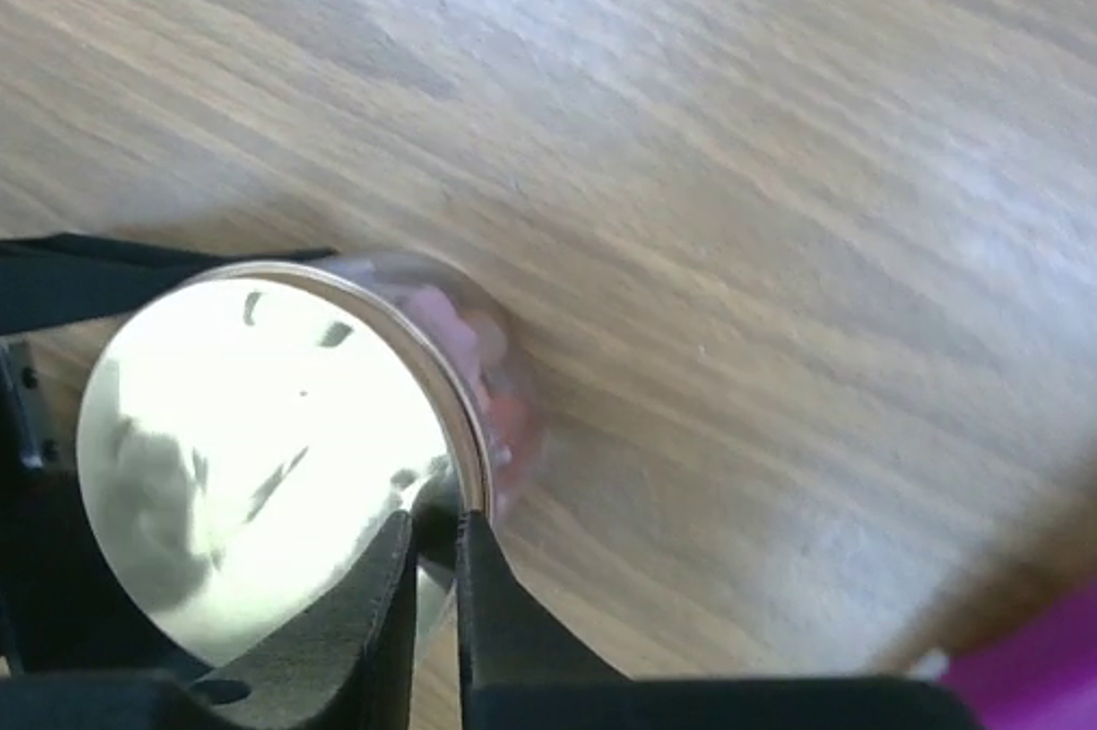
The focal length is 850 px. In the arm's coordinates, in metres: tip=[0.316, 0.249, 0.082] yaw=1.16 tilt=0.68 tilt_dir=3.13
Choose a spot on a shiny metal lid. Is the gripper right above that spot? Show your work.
Shiny metal lid: at (259, 423)
Spot straight below the gripper: (508, 451)
Offset right in the picture ≈ -0.033 m
Offset up in the picture ≈ 0.017 m
Picture right, in the arm's axes = (cos(yaw), sin(yaw)) = (cos(1.16), sin(1.16)) = (0.399, 0.917)
Picture up, in the arm's axes = (-sin(yaw), cos(yaw)) = (-0.917, 0.399)
Move = offset right × picture right + offset up × picture up = -0.033 × (0.399, 0.917) + 0.017 × (-0.917, 0.399) = (-0.029, -0.023) m
Target = tip + move = (0.316, 0.249) + (-0.029, -0.023) = (0.287, 0.226) m
Distance to move = √((-0.029)² + (-0.023)²) = 0.037 m
Lined up (within 0.02 m)? 0.037 ≥ 0.02, so no
